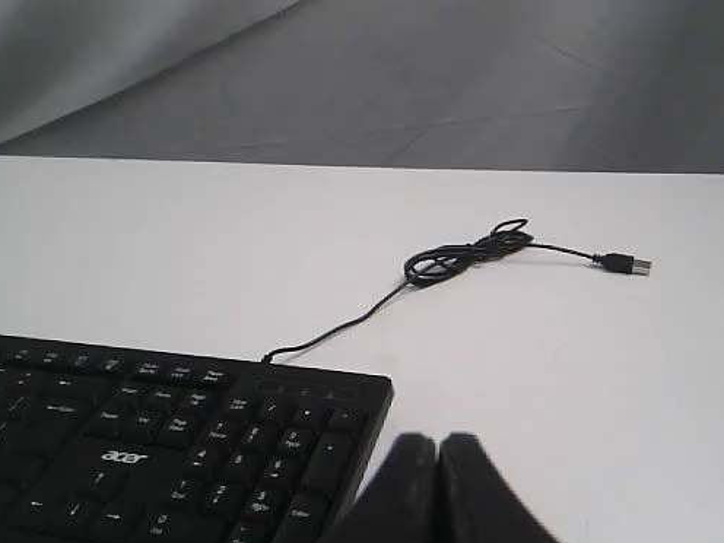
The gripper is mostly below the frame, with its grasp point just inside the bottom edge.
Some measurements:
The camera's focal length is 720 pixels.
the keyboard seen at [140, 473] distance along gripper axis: 7.4 inches
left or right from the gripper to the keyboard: left
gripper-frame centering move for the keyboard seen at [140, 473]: left by 5.1 inches; down by 4.2 inches
